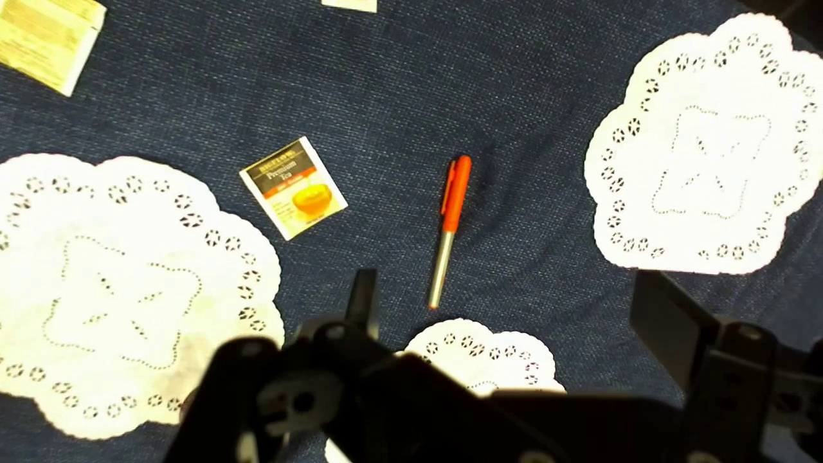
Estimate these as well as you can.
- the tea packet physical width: 5.7 centimetres
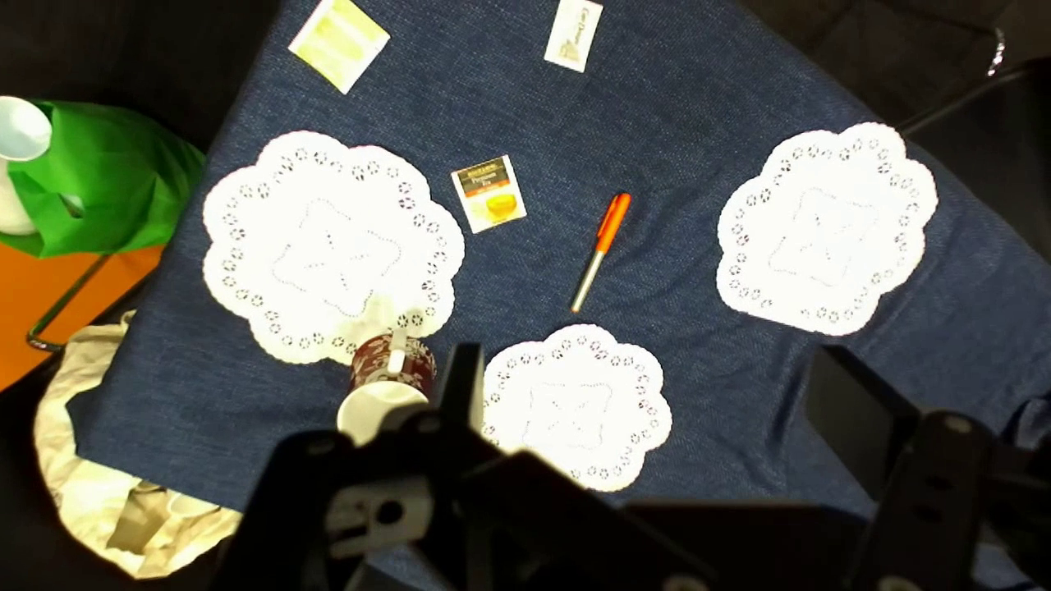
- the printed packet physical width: 5.7 centimetres
